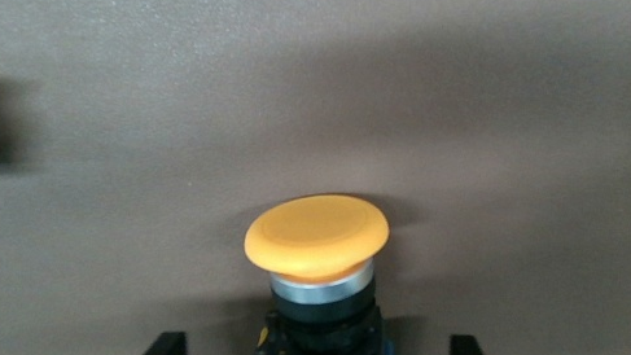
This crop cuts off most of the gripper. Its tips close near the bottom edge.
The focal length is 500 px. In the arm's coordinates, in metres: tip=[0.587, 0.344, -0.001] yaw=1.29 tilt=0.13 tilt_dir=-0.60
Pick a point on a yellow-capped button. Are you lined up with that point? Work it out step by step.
Yellow-capped button: at (319, 342)
Going straight down, the gripper lands at: (324, 351)
Offset right in the image ≈ 0.001 m
Offset up in the image ≈ 0.020 m
Image right, in the arm's axes = (cos(yaw), sin(yaw)) = (cos(1.29), sin(1.29)) = (0.277, 0.961)
Image up, in the arm's axes = (-sin(yaw), cos(yaw)) = (-0.961, 0.277)
Move = offset right × image right + offset up × image up = 0.001 × (0.277, 0.961) + 0.020 × (-0.961, 0.277) = (-0.019, 0.007) m
Goal = tip + move = (0.587, 0.344) + (-0.019, 0.007) = (0.568, 0.351) m
Length of the move = √((-0.019)² + 0.007²) = 0.02025 m
Lined up (within 0.02 m)? 0.02025 ≥ 0.02, so no
